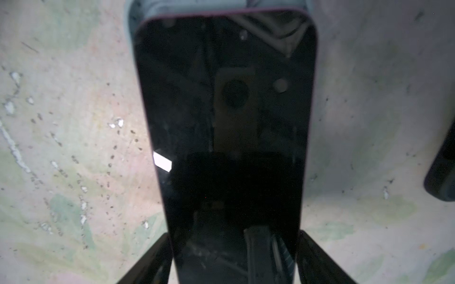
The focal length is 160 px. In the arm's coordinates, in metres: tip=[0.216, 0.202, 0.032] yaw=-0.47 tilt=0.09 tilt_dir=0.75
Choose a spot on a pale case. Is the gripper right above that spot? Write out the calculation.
Pale case: pixel (129, 24)
Going straight down, the gripper lands at: (228, 211)
Error right in the image ≈ -0.043 m
Error up in the image ≈ 0.104 m
Image right, in the arm's axes = (cos(yaw), sin(yaw)) = (cos(-0.47), sin(-0.47)) = (0.892, -0.453)
Image up, in the arm's axes = (-sin(yaw), cos(yaw)) = (0.453, 0.892)
Move = error right × image right + error up × image up = -0.043 × (0.892, -0.453) + 0.104 × (0.453, 0.892) = (0.009, 0.112) m
New position = tip + move = (0.216, 0.202) + (0.009, 0.112) = (0.225, 0.314) m
Length of the move = √(0.009² + 0.112²) = 0.112 m
Lined up (within 0.02 m)? 0.112 ≥ 0.02, so no
